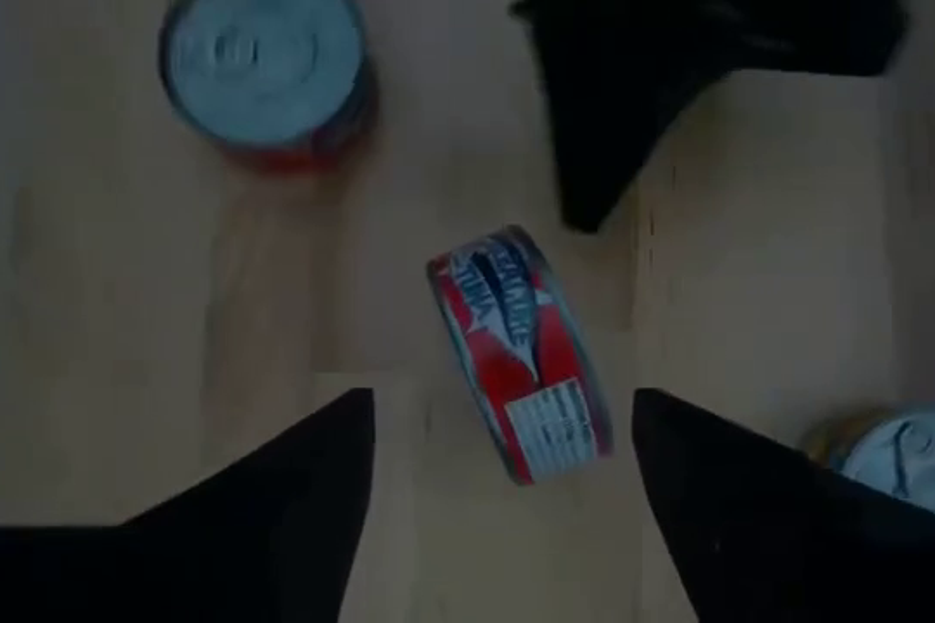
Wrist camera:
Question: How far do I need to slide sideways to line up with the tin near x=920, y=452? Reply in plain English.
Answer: Maybe 0.160 m to the right.

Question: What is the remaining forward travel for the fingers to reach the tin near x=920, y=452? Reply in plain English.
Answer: Around 0.076 m to go.

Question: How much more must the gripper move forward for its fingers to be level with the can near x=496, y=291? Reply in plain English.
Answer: 0.055 m forward.

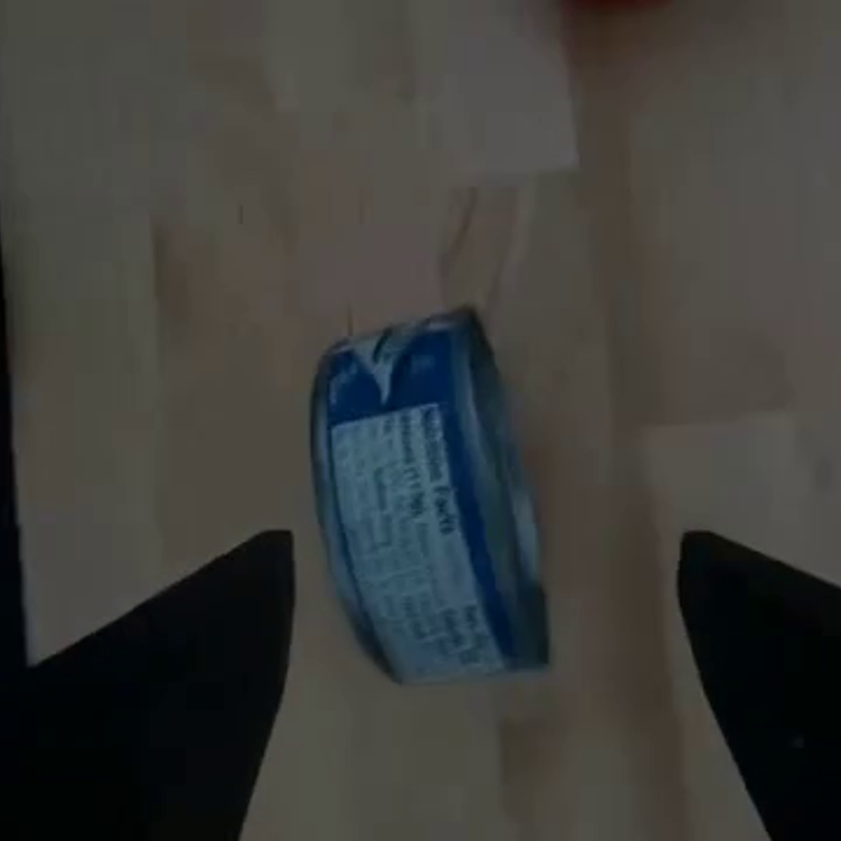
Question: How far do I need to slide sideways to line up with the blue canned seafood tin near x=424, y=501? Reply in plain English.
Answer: Maybe 0.009 m to the left.

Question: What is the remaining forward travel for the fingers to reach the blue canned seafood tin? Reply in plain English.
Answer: Around 0.019 m to go.

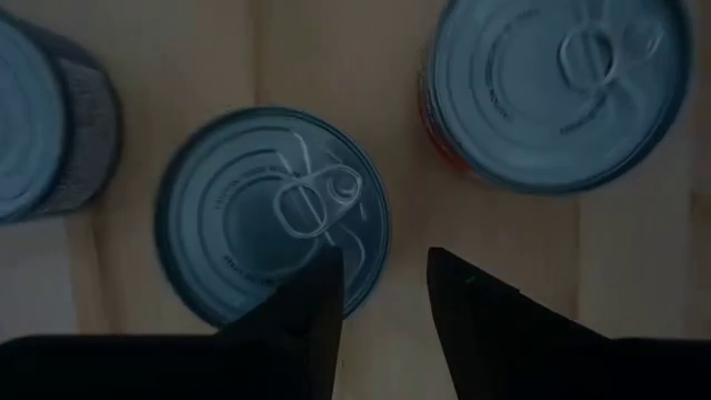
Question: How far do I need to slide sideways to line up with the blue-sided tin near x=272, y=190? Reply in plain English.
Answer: Maybe 0.038 m to the left.

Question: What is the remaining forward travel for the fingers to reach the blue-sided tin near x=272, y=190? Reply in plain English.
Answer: Around 0.016 m to go.

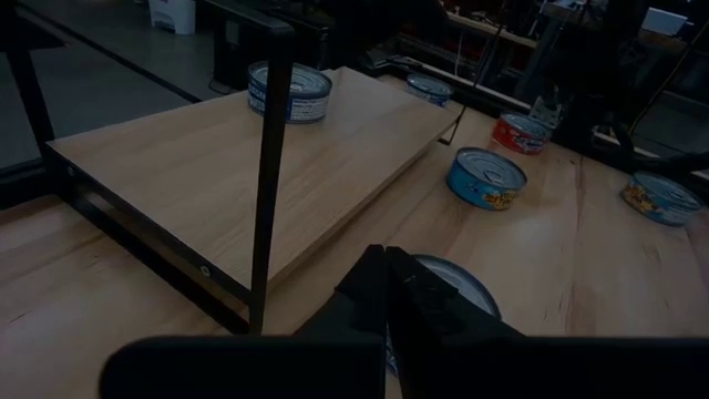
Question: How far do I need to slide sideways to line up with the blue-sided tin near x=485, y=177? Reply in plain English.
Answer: Maybe 0.130 m to the right.

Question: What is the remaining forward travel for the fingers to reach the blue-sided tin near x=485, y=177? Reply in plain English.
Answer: Around 0.283 m to go.

